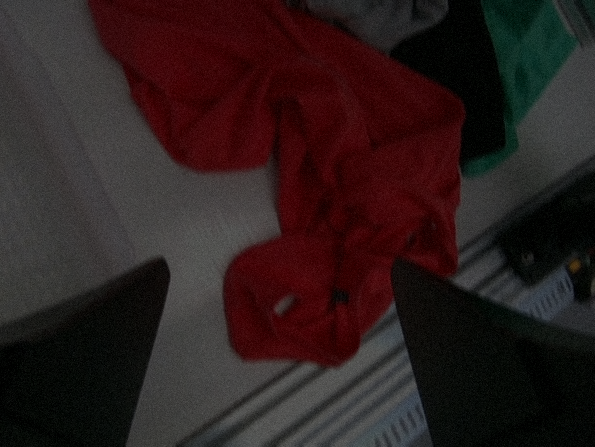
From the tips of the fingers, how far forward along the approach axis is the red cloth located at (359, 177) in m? 0.167 metres
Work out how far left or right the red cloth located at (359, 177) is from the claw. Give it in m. right 0.070 metres
